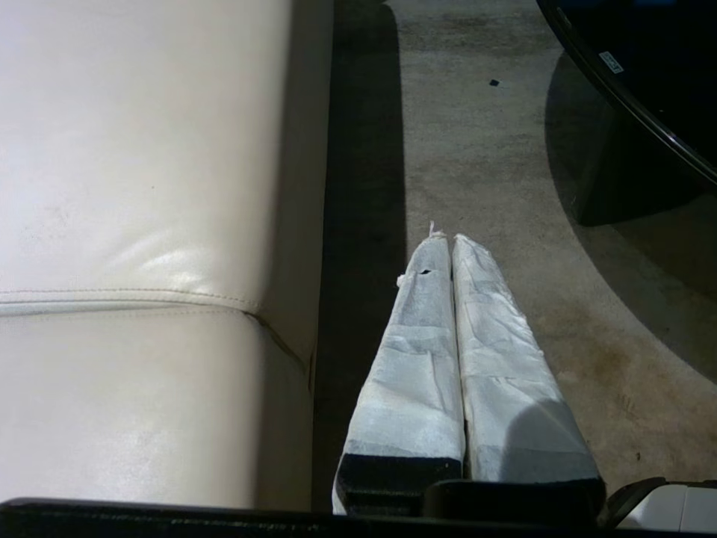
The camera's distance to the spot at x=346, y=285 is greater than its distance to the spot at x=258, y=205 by 0.435 m.
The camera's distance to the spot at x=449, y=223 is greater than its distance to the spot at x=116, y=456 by 0.538 m.
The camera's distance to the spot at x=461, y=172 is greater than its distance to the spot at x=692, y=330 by 0.181 m.
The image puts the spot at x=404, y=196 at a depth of 0.877 m.
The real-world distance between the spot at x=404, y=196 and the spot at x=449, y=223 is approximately 0.100 m.
